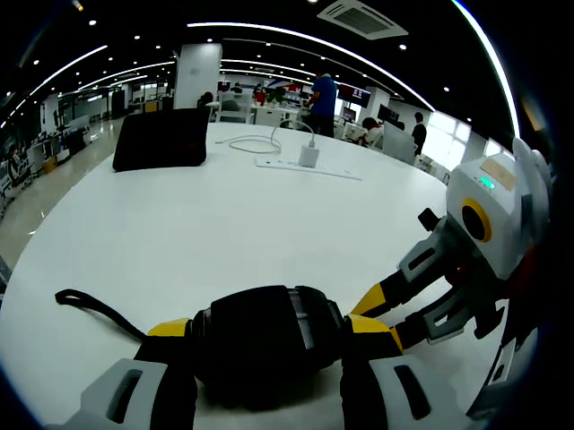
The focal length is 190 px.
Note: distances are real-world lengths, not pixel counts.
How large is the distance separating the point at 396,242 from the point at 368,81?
268.34 inches

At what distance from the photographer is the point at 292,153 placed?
1.819 feet

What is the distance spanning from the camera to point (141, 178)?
302 millimetres

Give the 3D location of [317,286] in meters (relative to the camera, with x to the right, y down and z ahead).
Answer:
(0.044, 0.061, 0.190)

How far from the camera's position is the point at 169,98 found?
3820 mm

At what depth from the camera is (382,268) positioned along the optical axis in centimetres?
22.7

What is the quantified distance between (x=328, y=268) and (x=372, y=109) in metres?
6.751

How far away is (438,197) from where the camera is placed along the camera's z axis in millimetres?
655

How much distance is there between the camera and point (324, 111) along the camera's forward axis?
8.118ft

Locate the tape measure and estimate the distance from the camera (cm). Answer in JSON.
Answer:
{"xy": [265, 336], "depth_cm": 6.6}

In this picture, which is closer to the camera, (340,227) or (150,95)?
(340,227)

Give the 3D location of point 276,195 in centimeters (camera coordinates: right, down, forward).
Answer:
(0.1, -5.6, 32.4)

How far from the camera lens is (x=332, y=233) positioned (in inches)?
10.54

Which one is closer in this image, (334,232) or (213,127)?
(334,232)

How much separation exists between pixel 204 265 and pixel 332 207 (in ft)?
0.778

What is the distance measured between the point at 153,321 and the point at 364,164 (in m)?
0.777

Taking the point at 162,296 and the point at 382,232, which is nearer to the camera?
the point at 162,296

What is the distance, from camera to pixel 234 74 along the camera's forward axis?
4.670 m
